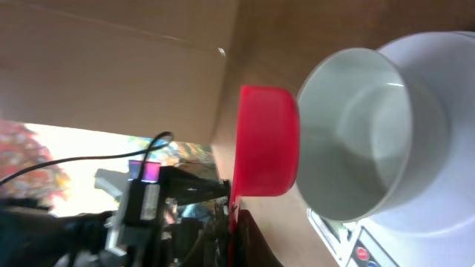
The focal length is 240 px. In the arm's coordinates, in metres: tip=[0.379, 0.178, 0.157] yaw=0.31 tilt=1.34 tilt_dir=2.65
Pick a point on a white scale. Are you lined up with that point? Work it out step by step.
White scale: at (423, 232)
Going straight down, the gripper lands at: (457, 222)
Offset right in the image ≈ -0.022 m
Offset up in the image ≈ -0.007 m
Image right, in the arm's axes = (cos(yaw), sin(yaw)) = (cos(0.31), sin(0.31)) = (0.952, 0.305)
Image up, in the arm's axes = (-sin(yaw), cos(yaw)) = (-0.305, 0.952)
Move = offset right × image right + offset up × image up = -0.022 × (0.952, 0.305) + (-0.007) × (-0.305, 0.952) = (-0.019, -0.013) m
Goal = tip + move = (0.379, 0.178) + (-0.019, -0.013) = (0.360, 0.165) m
Length of the move = √((-0.019)² + (-0.013)²) = 0.023 m
Lined up (within 0.02 m)? 0.023 ≥ 0.02, so no
